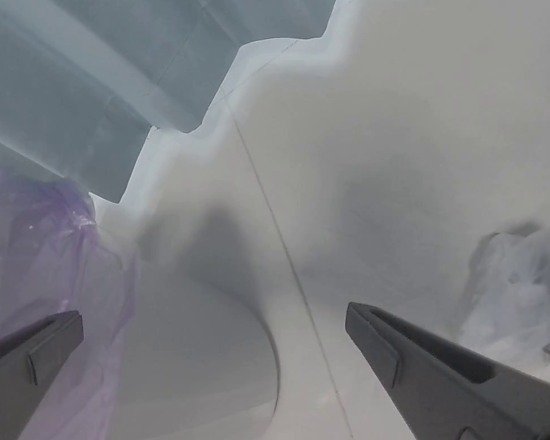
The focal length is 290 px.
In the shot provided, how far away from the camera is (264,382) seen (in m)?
0.225

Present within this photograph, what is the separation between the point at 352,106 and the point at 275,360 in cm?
27.0

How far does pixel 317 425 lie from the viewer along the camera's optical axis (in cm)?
21.7

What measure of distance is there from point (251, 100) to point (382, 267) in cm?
29.3

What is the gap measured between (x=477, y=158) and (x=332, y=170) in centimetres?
13.7

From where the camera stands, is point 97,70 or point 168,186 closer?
point 97,70

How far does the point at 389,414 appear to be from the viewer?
7.83 inches

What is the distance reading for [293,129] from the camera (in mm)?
344

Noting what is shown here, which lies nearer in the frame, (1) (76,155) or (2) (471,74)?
(2) (471,74)

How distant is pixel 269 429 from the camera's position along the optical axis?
0.232 metres

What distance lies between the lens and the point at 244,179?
35.4 centimetres

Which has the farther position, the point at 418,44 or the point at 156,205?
the point at 156,205

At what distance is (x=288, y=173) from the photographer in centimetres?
32.7

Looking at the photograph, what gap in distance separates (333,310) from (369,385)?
0.222 feet

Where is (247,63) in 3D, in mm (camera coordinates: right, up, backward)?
(-38, 255, -432)

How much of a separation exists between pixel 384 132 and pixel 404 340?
0.824 feet

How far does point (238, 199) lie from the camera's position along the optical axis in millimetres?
348

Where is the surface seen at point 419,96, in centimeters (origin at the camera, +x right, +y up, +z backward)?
(15.4, 12.0, -27.5)

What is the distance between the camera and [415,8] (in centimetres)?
30.8

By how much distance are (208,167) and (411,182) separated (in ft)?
0.840

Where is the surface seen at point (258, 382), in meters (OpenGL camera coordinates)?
(-0.009, -0.128, -0.219)
